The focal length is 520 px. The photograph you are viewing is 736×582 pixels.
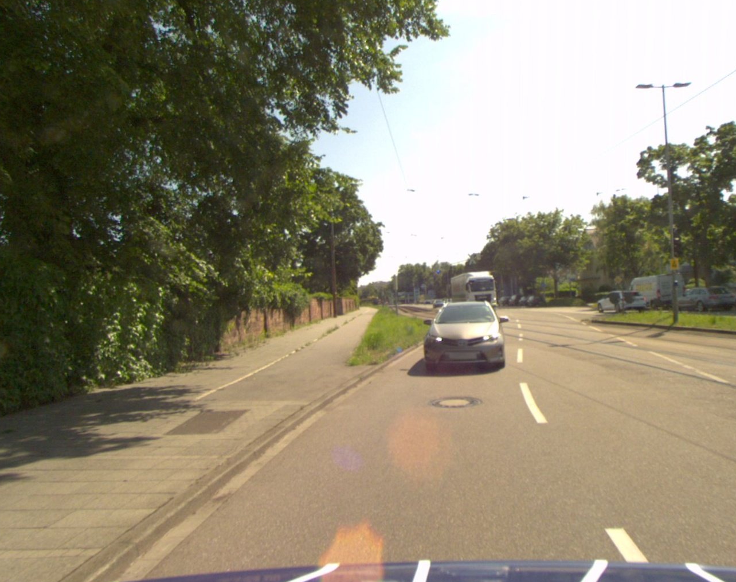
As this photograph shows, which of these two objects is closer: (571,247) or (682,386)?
(682,386)

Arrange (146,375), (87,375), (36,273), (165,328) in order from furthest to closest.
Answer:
(165,328) > (146,375) > (87,375) > (36,273)

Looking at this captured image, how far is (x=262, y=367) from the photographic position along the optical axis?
13.2 metres

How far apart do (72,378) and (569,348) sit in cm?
1243

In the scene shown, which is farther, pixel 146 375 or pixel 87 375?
pixel 146 375

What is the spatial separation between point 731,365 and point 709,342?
4851 millimetres

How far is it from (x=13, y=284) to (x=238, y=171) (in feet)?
11.8

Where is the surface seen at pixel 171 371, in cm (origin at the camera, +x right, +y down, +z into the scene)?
(-455, 193, 1305)

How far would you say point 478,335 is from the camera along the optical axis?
11.7 m

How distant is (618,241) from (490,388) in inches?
1594

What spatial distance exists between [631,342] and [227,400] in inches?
497

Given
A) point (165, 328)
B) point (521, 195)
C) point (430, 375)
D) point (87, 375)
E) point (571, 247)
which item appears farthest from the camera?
point (571, 247)

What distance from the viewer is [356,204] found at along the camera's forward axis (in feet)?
196

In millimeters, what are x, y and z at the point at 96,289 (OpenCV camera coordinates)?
(-4637, -12, 9701)

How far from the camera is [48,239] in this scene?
9.04 metres

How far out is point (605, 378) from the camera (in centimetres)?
957

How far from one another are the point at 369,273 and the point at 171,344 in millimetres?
53116

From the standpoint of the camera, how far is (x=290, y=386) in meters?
10.5

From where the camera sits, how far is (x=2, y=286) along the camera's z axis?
26.6 feet

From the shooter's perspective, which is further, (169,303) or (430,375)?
(169,303)

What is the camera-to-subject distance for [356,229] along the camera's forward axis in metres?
58.0

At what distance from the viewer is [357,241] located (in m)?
59.6

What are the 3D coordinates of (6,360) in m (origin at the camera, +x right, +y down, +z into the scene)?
(-4.81, 0.95, 7.67)
